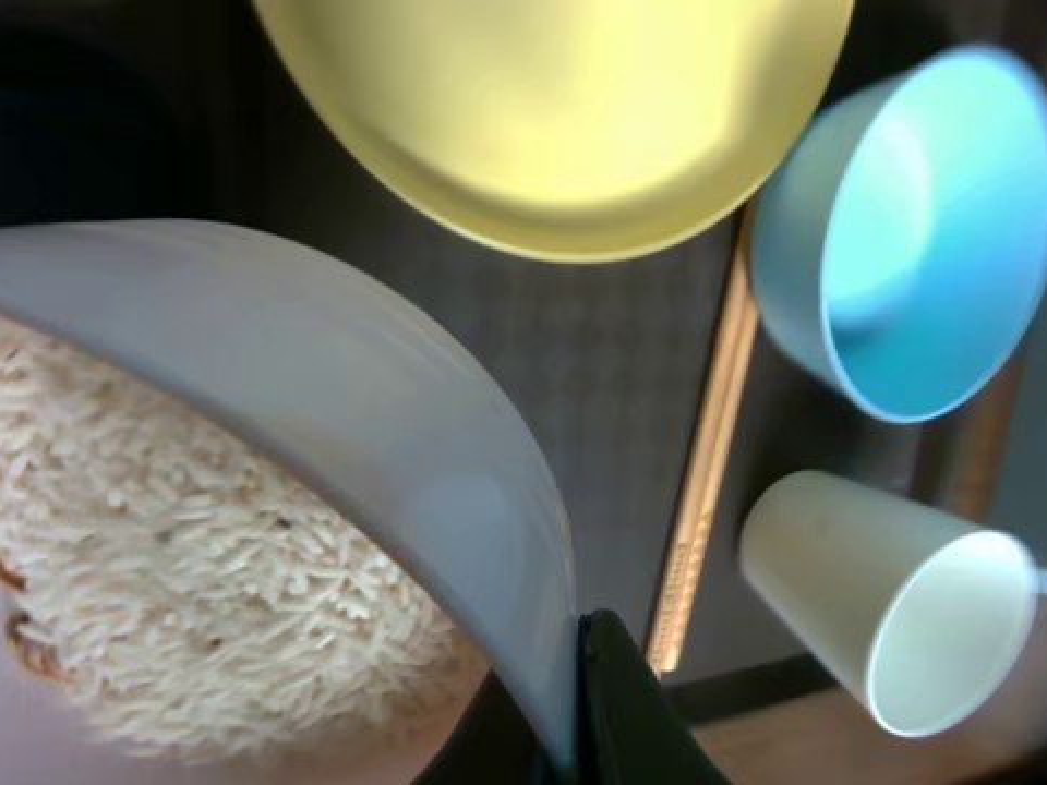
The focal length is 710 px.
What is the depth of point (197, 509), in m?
0.128
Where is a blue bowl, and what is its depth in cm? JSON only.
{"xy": [912, 199], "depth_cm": 27.7}
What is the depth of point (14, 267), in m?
0.066
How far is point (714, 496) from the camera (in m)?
0.286
